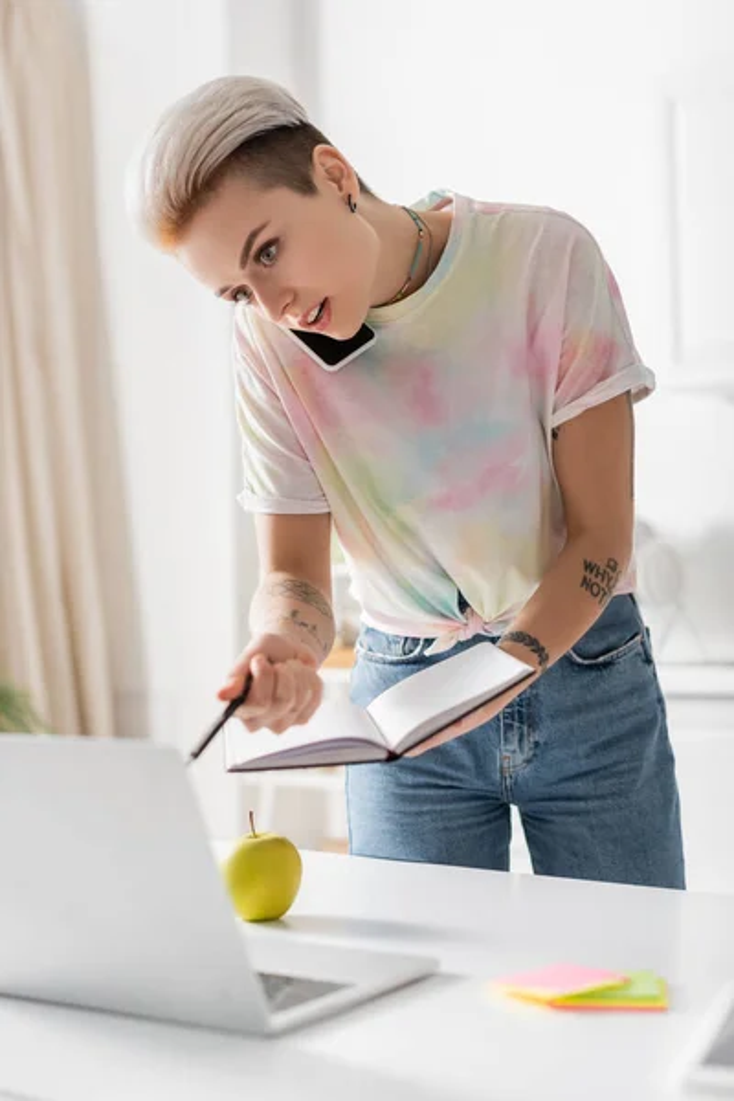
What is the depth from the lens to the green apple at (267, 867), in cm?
131.3
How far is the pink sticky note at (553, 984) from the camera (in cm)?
106.9
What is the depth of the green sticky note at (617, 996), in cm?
103.9
